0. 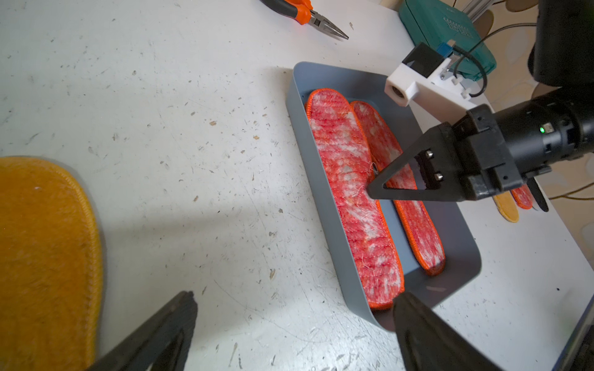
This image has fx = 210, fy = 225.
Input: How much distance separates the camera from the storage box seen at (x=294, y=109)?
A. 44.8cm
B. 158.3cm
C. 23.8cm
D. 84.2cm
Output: C
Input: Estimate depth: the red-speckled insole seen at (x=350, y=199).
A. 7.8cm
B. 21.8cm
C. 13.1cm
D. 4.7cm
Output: B
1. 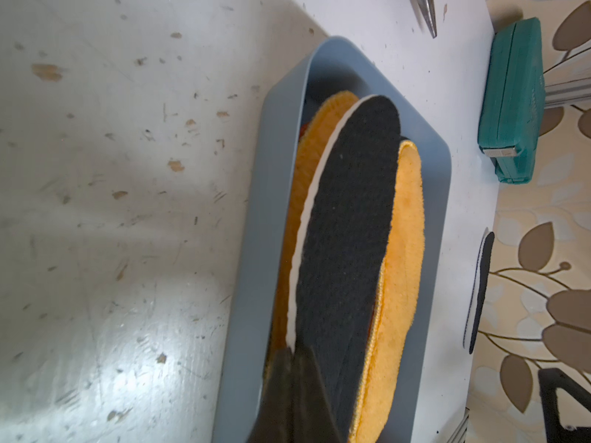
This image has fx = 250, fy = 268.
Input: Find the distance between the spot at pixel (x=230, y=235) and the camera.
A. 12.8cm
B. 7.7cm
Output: A
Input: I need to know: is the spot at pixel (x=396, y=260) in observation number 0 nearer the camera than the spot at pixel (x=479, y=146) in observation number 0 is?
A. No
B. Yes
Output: A
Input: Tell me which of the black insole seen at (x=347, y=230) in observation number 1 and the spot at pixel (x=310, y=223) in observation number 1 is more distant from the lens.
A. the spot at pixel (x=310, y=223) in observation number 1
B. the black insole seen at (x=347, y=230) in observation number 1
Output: B
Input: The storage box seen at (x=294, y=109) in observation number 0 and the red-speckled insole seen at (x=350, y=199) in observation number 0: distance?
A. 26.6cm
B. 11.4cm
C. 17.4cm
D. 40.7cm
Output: B
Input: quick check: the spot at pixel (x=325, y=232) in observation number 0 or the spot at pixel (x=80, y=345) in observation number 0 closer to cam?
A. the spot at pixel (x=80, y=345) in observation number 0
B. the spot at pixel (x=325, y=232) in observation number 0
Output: A
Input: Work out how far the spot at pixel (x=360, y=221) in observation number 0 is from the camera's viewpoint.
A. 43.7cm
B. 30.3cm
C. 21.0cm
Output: C
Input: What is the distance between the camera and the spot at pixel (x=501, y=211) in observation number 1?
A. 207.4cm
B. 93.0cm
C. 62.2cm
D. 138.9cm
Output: C
